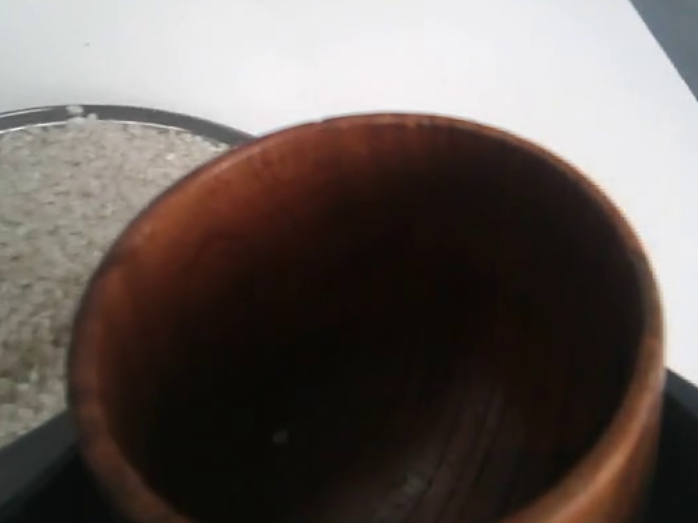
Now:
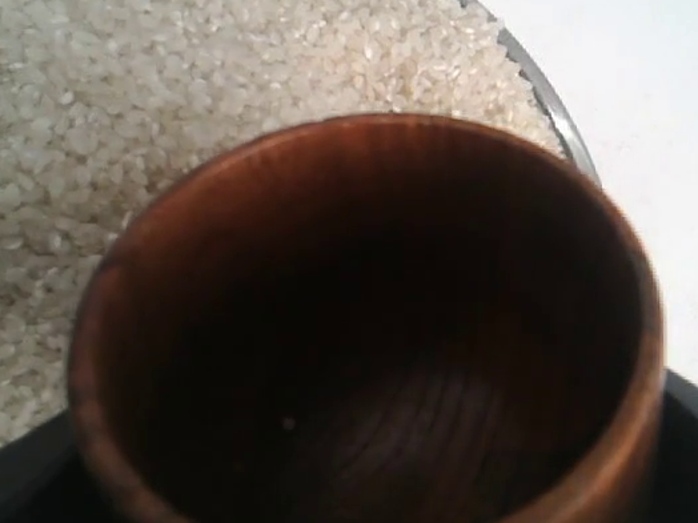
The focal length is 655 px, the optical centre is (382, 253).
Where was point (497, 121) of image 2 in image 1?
hidden
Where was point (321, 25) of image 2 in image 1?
hidden
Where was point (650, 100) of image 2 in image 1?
hidden
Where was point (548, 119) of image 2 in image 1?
hidden
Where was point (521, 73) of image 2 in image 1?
hidden
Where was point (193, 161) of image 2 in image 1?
hidden
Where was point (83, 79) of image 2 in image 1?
out of view
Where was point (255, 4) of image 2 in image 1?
[142, 191]
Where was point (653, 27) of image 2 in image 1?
hidden
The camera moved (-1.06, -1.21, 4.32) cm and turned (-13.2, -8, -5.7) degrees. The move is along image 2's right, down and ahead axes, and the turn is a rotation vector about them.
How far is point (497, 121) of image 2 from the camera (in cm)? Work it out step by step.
Match in image 1: hidden, so can't triangulate
Depth ~ 19.0 cm
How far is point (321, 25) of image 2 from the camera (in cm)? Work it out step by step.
Match in image 1: hidden, so can't triangulate
Depth ~ 18.5 cm
